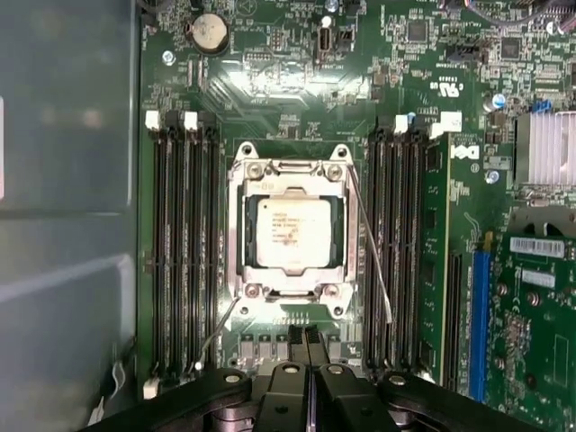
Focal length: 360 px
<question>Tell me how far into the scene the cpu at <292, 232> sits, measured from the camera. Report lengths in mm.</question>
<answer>207 millimeters.</answer>
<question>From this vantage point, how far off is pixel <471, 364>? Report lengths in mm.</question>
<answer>222 millimeters.</answer>
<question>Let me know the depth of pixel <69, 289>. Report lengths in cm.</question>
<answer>15.0 centimeters.</answer>
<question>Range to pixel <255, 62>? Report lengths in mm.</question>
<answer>212 millimeters.</answer>
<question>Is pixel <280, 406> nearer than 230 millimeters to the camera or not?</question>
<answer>Yes.</answer>
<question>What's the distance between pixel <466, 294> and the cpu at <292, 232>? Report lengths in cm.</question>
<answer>11.7 centimeters.</answer>
